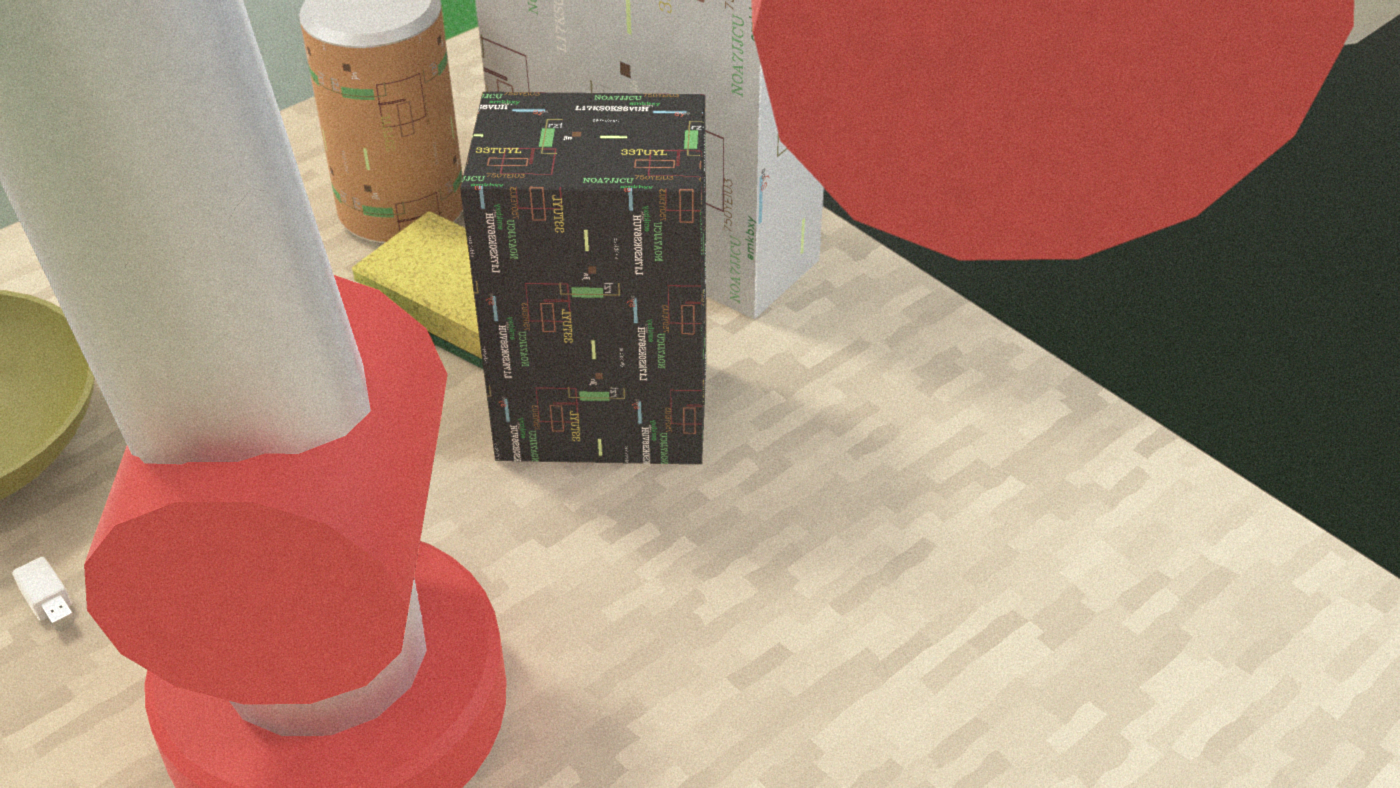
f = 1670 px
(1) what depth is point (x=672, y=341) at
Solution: 0.680 meters
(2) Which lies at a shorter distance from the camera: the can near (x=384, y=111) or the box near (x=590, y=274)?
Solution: the box
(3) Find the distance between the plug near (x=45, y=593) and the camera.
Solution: 0.663 meters
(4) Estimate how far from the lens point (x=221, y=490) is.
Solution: 0.483 meters
